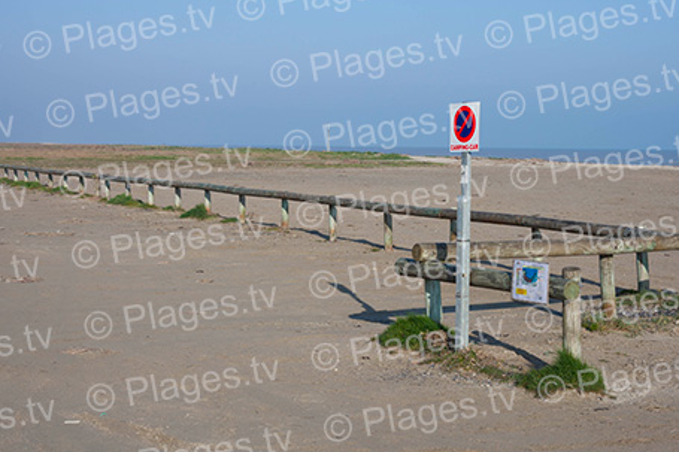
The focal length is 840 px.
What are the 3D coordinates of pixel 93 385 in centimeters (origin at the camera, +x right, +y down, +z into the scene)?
(-189, 123, 656)

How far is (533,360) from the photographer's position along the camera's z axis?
694 cm

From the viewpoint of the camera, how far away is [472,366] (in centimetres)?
678

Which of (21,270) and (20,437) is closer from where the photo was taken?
(20,437)

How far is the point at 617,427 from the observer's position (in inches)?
217

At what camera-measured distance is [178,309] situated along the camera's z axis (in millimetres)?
9408

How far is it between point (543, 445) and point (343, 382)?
1.86 m

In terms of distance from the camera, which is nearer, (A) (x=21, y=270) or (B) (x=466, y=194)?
(B) (x=466, y=194)

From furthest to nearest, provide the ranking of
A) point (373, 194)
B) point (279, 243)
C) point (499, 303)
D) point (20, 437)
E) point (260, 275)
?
point (373, 194) > point (279, 243) > point (260, 275) > point (499, 303) > point (20, 437)

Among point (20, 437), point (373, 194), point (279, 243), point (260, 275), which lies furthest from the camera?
point (373, 194)

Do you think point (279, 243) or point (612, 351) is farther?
point (279, 243)

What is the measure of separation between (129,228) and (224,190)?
2.15 metres

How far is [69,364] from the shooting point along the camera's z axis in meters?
7.17

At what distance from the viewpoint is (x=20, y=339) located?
26.5 feet

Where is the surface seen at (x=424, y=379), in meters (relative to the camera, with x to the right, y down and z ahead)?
(0.67, 1.21, 6.62)

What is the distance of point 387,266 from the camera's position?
12.2 metres

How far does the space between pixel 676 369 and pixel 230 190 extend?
40.4 feet

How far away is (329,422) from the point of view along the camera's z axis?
5726 mm

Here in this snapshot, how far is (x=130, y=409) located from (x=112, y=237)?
10.3 m

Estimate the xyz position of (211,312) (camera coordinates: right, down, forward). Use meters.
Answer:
(-1.40, 0.94, 9.25)

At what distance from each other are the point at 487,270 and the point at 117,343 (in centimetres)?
349

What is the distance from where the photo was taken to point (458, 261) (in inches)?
273

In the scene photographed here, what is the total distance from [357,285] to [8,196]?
1969 cm
